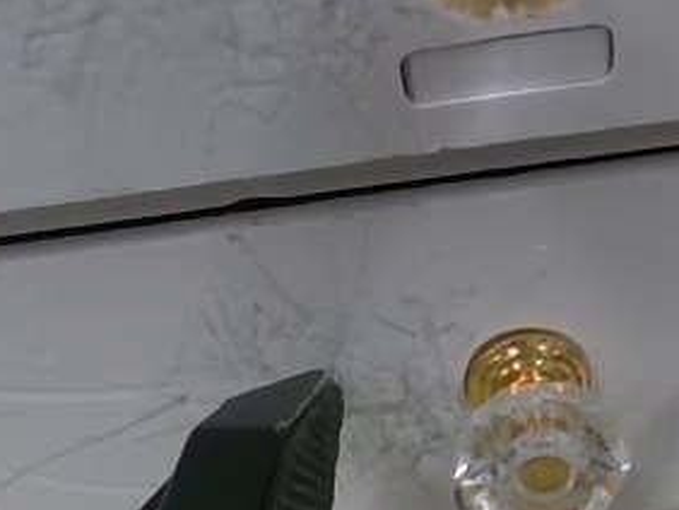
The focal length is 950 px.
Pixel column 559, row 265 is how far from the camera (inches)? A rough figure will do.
That's 4 in.

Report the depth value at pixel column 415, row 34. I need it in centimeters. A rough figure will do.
Close to 8 cm.

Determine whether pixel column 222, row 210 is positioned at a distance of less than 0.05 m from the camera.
No.

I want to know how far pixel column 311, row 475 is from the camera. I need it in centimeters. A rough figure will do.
Roughly 8 cm from the viewpoint.

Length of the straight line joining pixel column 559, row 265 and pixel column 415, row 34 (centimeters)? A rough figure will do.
Looks like 3 cm.

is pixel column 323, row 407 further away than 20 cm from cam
No.

